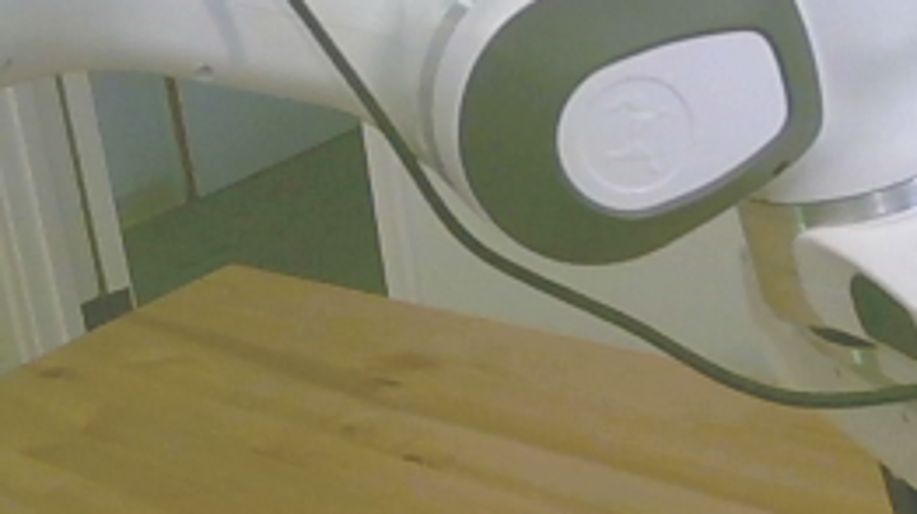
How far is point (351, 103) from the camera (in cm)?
50.5
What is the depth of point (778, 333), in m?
0.552
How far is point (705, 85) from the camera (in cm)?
38.9
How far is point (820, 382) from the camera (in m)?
0.528
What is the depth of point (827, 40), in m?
0.412
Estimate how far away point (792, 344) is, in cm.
54.2
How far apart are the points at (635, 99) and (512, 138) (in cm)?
3.6
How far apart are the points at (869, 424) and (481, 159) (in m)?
0.202
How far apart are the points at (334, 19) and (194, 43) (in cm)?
5.1
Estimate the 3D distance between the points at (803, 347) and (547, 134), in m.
0.202
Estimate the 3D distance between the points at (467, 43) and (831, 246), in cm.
13.3
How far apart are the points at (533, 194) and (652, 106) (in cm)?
4.2
